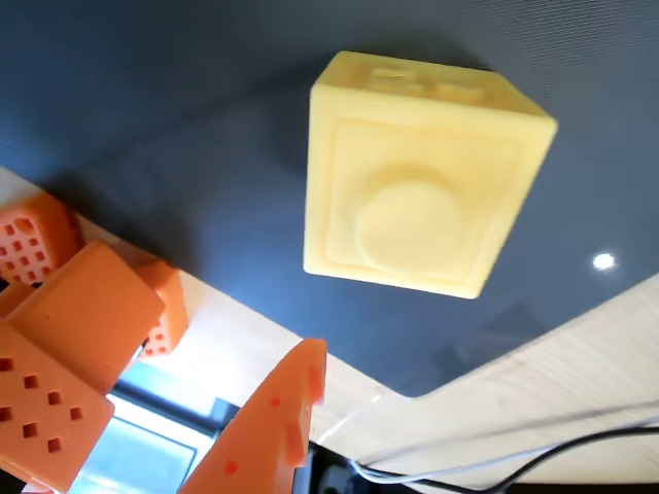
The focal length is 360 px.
**Question:** Tell me the distance between the camera and the spot at (497, 67). Answer in millimeters. No need to be exact. Spell it out.
**Answer:** One hundred four millimetres

**Question:** What's the z-distance of the spot at (71, 199) from the camera? Answer in millimeters. No need to be exact. Spell it out.
**Answer:** One hundred sixty-nine millimetres

**Question:** The spot at (304, 129) and the spot at (40, 220): which is further from the camera?
**Answer:** The spot at (40, 220)

